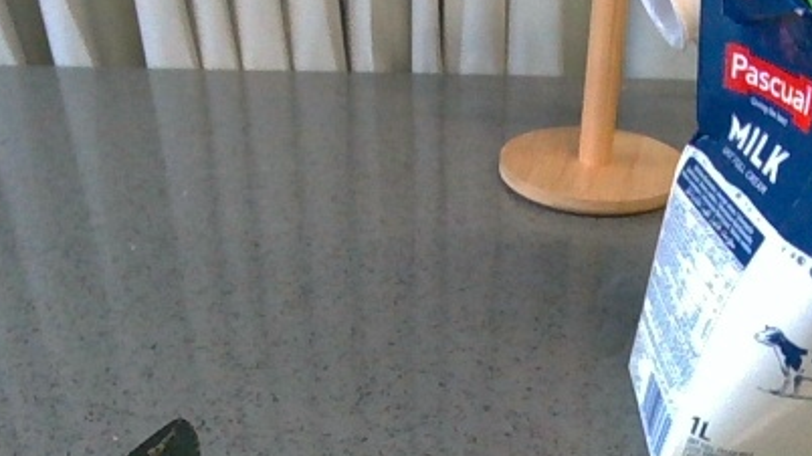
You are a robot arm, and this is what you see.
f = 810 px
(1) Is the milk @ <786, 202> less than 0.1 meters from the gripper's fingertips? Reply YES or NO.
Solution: NO
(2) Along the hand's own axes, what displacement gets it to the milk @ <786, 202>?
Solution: 0.092 meters right, 0.036 meters down, 0.142 meters forward
